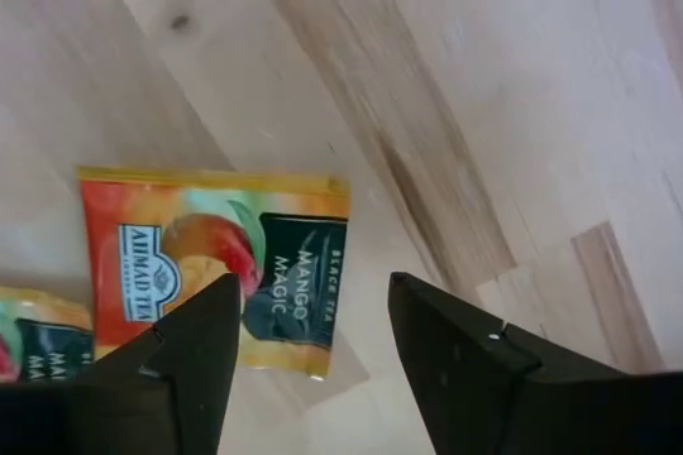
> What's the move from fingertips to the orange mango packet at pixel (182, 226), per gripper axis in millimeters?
39 millimetres left, 14 millimetres up, 13 millimetres forward
